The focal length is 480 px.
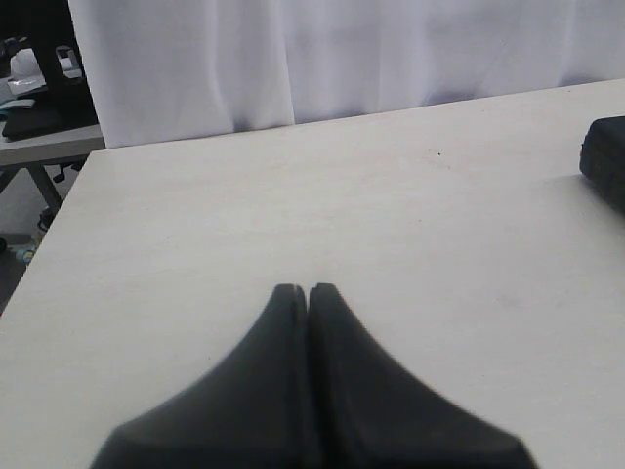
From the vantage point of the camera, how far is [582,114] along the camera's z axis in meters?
0.609

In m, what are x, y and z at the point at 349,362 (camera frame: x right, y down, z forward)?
(0.006, 0.025, 0.079)

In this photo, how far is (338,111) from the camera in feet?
2.177

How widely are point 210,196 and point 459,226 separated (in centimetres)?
25.6

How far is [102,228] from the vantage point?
0.483 metres

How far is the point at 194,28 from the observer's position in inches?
22.09

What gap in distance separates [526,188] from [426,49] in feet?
0.850

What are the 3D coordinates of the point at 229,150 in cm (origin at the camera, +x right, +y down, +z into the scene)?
(-10.2, -7.7, 60.4)

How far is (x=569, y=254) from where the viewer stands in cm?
39.0

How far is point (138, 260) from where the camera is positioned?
0.434 m

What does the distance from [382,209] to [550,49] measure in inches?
15.59

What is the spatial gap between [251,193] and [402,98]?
0.933ft

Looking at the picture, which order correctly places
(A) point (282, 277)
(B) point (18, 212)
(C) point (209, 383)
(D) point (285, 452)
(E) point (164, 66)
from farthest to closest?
(B) point (18, 212) → (E) point (164, 66) → (A) point (282, 277) → (C) point (209, 383) → (D) point (285, 452)

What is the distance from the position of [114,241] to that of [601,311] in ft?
1.345

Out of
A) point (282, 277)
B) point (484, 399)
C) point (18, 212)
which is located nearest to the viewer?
point (484, 399)

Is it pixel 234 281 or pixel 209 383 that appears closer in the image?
pixel 209 383

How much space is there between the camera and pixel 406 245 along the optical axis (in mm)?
418

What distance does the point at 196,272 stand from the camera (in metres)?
0.413

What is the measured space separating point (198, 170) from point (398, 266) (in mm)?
282

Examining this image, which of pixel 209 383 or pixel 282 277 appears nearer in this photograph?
pixel 209 383

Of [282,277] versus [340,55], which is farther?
[340,55]

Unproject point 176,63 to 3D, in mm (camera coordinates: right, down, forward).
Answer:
(-161, -179, 580)

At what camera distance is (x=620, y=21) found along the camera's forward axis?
667 mm
